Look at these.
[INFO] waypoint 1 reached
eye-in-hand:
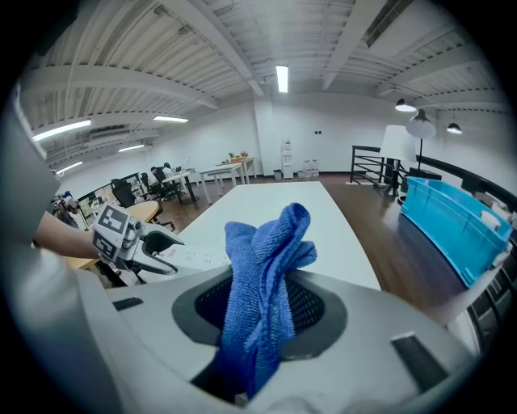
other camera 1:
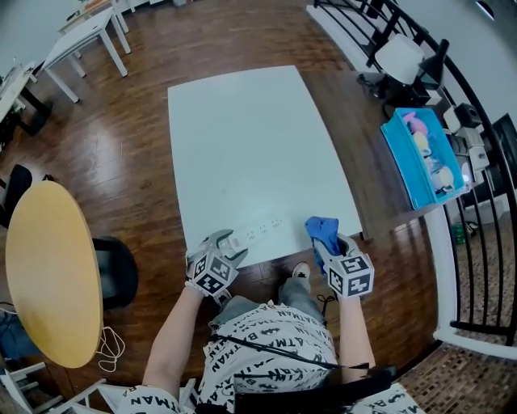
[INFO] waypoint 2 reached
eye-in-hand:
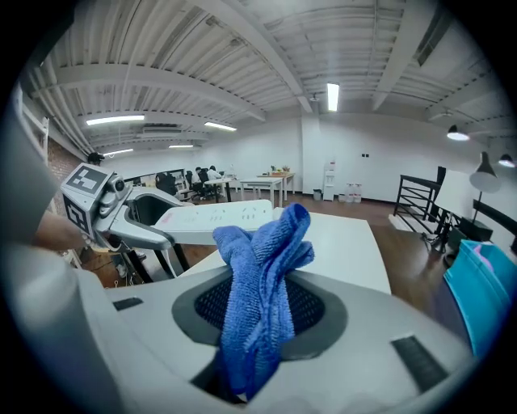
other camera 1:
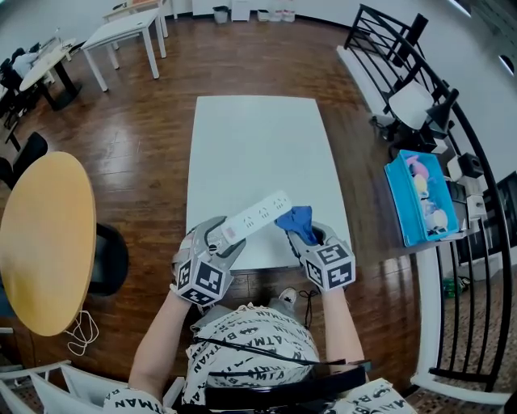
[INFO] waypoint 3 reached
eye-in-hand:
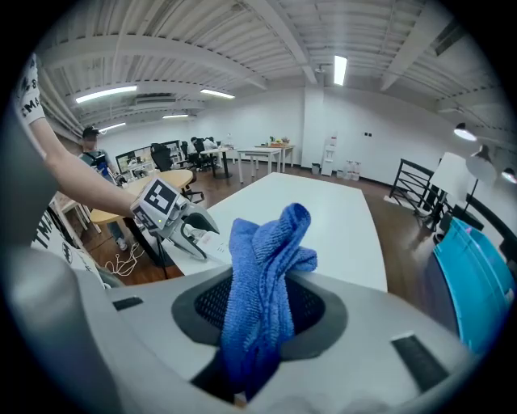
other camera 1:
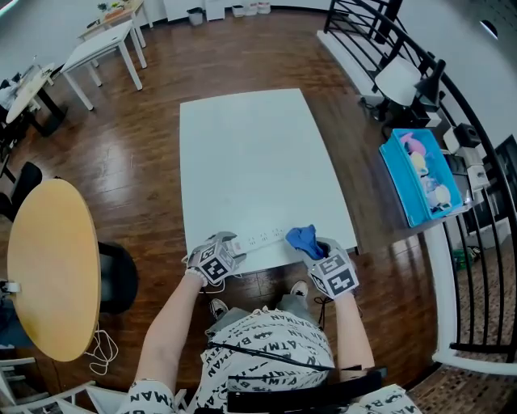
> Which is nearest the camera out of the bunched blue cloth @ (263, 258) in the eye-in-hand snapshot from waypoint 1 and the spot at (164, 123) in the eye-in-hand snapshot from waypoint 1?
Depth-wise, of the bunched blue cloth @ (263, 258) in the eye-in-hand snapshot from waypoint 1 and the spot at (164, 123) in the eye-in-hand snapshot from waypoint 1, the nearer is the bunched blue cloth @ (263, 258) in the eye-in-hand snapshot from waypoint 1.
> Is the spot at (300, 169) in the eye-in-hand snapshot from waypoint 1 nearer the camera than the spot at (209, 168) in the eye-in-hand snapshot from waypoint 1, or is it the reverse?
Of the spot at (209, 168) in the eye-in-hand snapshot from waypoint 1 and the spot at (300, 169) in the eye-in-hand snapshot from waypoint 1, the one nearer the lens is the spot at (300, 169) in the eye-in-hand snapshot from waypoint 1.
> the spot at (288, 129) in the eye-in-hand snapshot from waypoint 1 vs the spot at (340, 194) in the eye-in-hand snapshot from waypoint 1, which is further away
Looking at the spot at (288, 129) in the eye-in-hand snapshot from waypoint 1 and the spot at (340, 194) in the eye-in-hand snapshot from waypoint 1, the one further back is the spot at (288, 129) in the eye-in-hand snapshot from waypoint 1.
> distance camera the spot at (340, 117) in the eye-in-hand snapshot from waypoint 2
In camera coordinates, the spot at (340, 117) in the eye-in-hand snapshot from waypoint 2 has a depth of 2.7 meters.
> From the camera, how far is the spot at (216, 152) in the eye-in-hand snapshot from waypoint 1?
Seen from the camera, the spot at (216, 152) in the eye-in-hand snapshot from waypoint 1 lies at a depth of 4.2 meters.
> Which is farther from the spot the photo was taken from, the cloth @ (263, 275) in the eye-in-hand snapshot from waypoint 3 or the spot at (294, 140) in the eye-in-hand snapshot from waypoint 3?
Between the cloth @ (263, 275) in the eye-in-hand snapshot from waypoint 3 and the spot at (294, 140) in the eye-in-hand snapshot from waypoint 3, the object deeper in the scene is the spot at (294, 140) in the eye-in-hand snapshot from waypoint 3.
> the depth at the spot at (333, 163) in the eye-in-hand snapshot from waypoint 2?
The scene depth at the spot at (333, 163) in the eye-in-hand snapshot from waypoint 2 is 3.1 meters.
